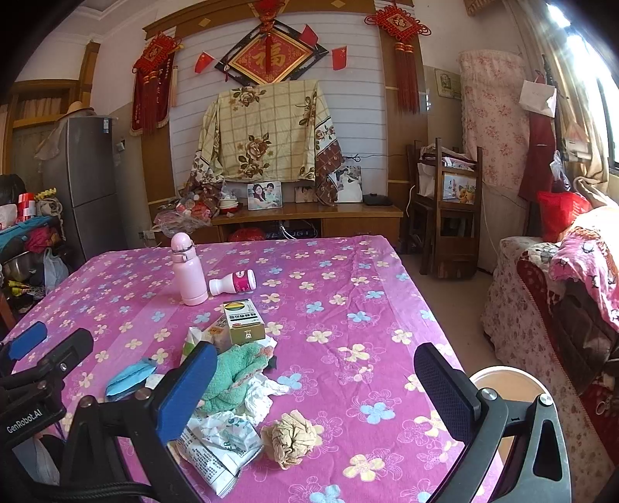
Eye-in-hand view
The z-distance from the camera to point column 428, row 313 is 0.44m.
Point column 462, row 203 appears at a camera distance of 1.27m.
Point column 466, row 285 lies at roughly 1.32m from the camera.
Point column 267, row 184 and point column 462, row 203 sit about 1.35m from each other.
